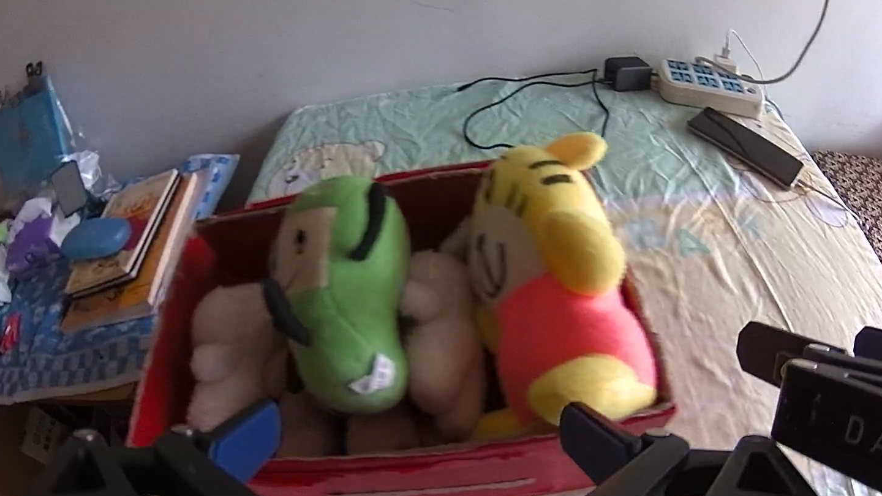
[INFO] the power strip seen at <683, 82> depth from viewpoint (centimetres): 51
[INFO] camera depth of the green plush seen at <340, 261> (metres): 0.22
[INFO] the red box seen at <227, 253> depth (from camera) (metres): 0.34
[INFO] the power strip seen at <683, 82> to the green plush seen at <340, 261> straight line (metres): 0.57
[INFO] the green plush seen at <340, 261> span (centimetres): 12
